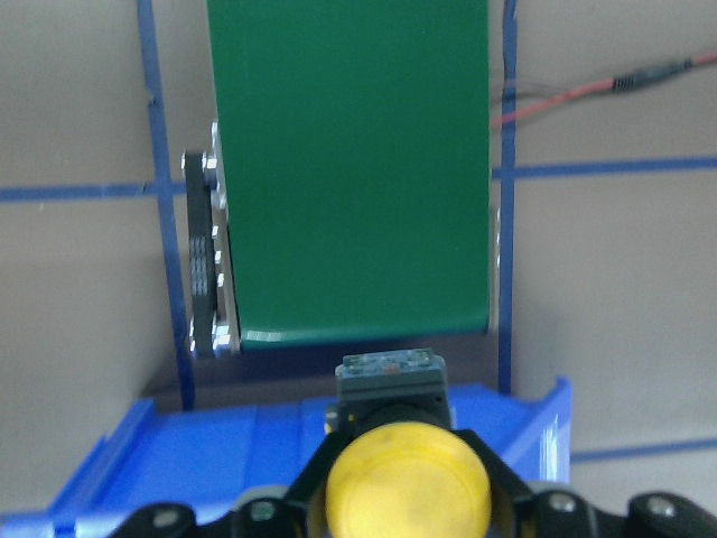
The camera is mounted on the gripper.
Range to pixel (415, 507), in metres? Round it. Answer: 0.11
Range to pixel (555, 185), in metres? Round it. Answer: 0.38
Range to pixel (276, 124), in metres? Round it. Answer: 0.28
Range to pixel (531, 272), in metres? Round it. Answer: 0.39
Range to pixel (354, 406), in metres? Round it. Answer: 0.18
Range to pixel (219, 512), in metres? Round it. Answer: 0.25
